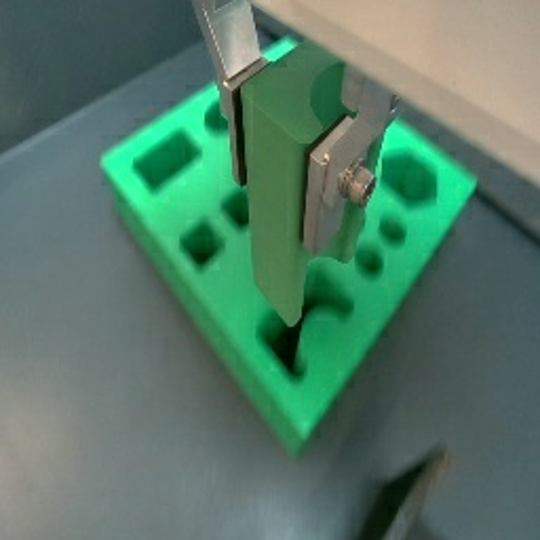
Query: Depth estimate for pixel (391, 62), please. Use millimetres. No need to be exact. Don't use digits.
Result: Seventy-two millimetres
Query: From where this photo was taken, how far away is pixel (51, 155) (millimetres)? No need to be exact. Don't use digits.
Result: Three hundred forty-four millimetres
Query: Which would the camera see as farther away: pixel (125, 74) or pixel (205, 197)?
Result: Pixel (125, 74)
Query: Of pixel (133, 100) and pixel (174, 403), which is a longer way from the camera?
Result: Pixel (133, 100)
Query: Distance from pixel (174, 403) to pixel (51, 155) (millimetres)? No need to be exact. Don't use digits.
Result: Two hundred fifty-one millimetres
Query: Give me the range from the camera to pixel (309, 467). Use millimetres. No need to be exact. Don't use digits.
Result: Two hundred twenty-six millimetres
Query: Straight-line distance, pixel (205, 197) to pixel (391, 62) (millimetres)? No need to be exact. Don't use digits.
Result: Two hundred three millimetres
